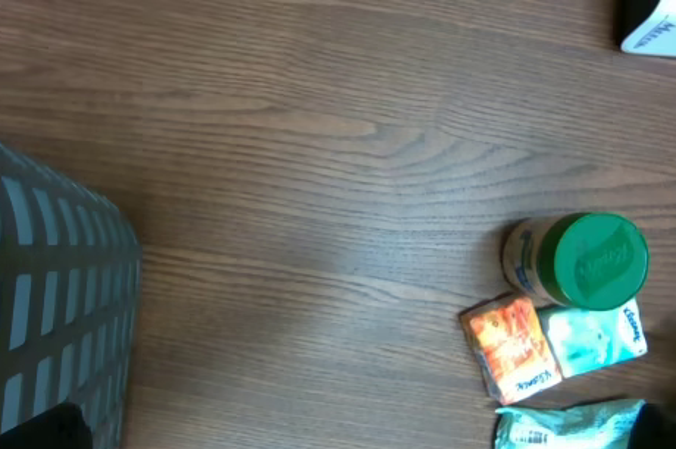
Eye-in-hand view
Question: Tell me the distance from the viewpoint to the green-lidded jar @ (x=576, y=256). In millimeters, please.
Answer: 308

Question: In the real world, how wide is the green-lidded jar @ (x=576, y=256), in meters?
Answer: 0.061

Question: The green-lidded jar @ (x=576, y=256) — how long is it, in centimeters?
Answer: 9.8

